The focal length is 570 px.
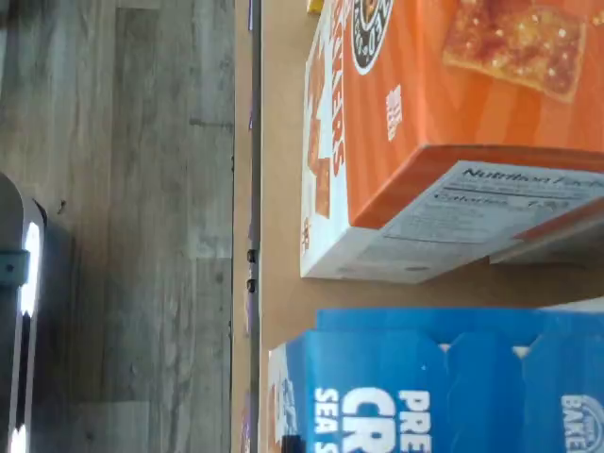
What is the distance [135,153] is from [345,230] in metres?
0.930

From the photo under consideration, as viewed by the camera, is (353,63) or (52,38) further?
(52,38)

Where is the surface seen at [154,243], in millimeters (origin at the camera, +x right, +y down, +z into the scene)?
(-283, 13, 1036)

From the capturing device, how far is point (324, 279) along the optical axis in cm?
33.3

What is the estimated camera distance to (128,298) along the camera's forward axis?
3.308 feet

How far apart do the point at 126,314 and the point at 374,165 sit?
910mm

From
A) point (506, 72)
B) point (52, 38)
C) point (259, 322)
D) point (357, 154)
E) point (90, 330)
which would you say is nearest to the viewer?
point (506, 72)

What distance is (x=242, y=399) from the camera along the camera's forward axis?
94.2 centimetres

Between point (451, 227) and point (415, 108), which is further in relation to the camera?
point (451, 227)

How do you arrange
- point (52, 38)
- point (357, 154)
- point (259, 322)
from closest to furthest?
point (357, 154) → point (259, 322) → point (52, 38)

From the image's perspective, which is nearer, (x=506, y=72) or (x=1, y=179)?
(x=506, y=72)

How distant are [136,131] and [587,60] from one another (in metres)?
1.029

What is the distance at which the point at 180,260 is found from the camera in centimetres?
103.7

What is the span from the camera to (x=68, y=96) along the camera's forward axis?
1072 mm

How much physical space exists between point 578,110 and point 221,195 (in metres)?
0.970

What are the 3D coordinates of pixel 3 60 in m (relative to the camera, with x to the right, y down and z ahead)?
(-0.573, -0.328, 1.069)

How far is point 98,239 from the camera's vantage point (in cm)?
102.3

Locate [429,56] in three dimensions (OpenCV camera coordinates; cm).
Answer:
(2.9, -4.3, 13.7)

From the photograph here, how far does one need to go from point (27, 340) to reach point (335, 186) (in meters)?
0.616

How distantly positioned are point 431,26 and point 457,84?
16mm

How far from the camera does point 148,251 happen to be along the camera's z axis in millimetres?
1032

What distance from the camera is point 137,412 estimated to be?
0.970 metres

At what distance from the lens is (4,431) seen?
63.8 cm
